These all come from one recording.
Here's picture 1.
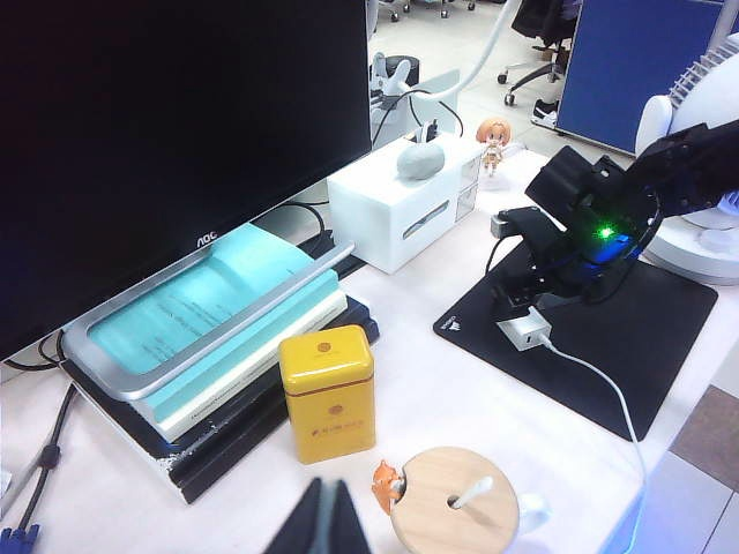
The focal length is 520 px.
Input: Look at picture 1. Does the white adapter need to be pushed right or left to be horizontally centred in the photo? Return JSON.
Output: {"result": "left"}
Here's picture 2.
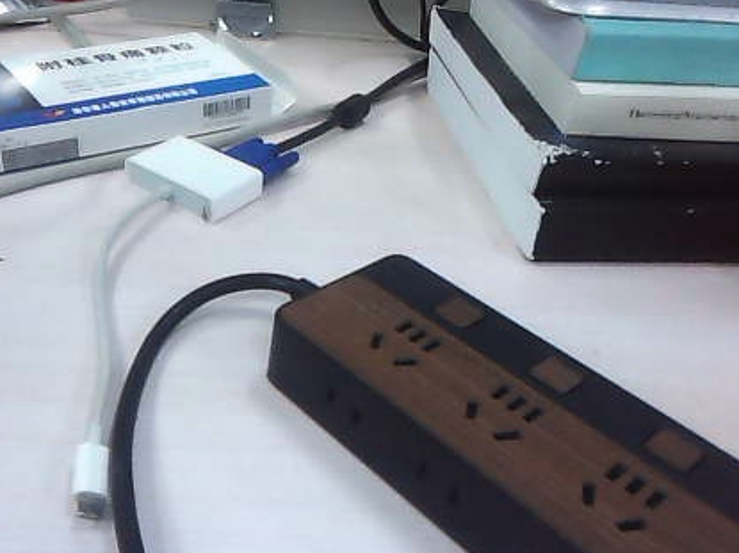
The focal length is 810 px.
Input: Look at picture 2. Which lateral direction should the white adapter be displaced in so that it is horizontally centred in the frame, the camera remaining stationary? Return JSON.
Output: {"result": "right"}
